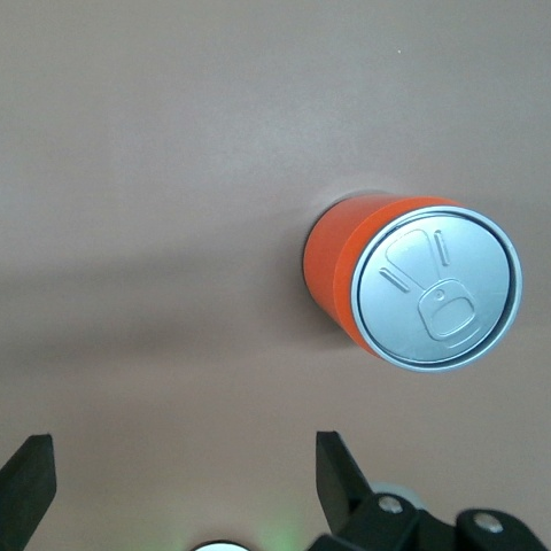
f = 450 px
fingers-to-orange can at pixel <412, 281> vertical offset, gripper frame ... up: 2.5 centimeters
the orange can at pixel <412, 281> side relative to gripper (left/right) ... right
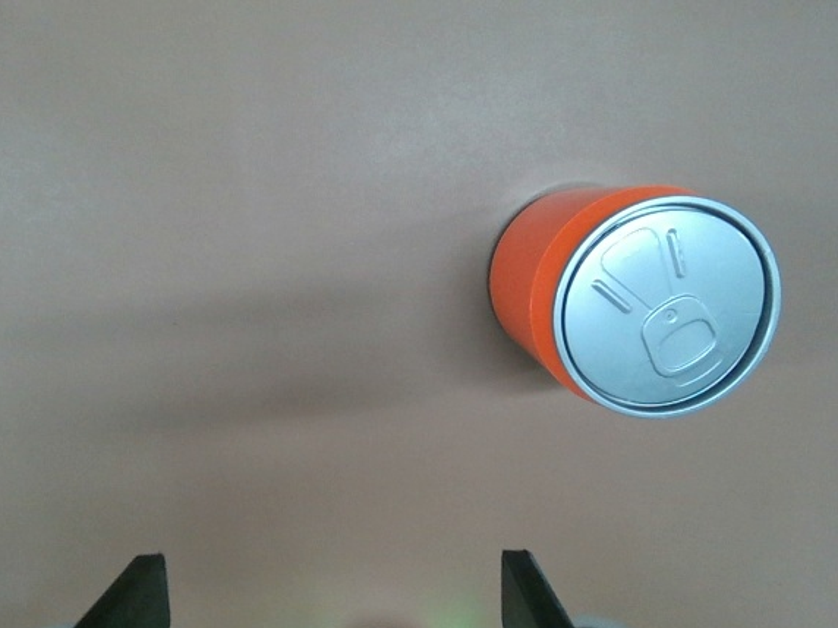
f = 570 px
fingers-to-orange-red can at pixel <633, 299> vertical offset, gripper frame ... up: 7.0 centimeters
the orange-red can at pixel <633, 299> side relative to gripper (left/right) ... right
